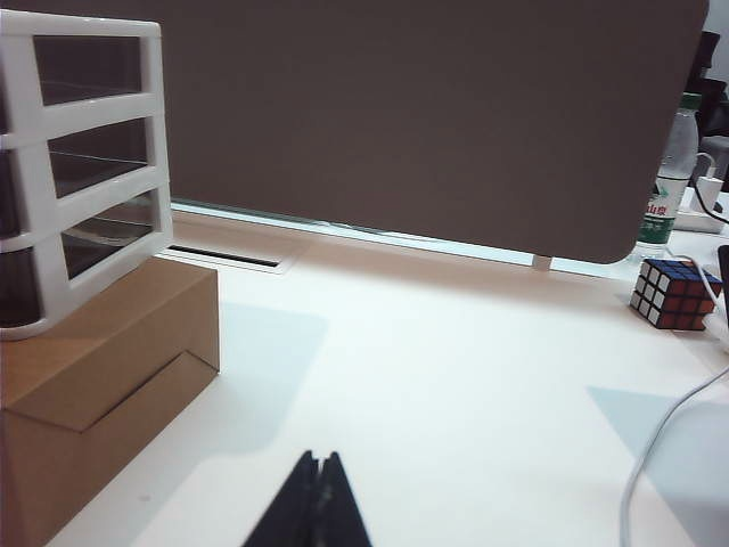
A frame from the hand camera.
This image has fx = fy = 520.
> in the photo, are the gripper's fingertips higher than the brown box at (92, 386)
No.
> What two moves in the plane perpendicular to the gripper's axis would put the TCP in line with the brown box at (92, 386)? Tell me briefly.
Move 14.3 cm left and 11.7 cm down.
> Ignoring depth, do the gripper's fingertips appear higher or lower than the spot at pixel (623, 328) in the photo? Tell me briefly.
The gripper's fingertips are lower in the photo.
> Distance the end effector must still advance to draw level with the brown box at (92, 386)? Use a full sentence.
In the gripper's forward direction, the gap from the tips to the brown box at (92, 386) measures 14.0 cm.
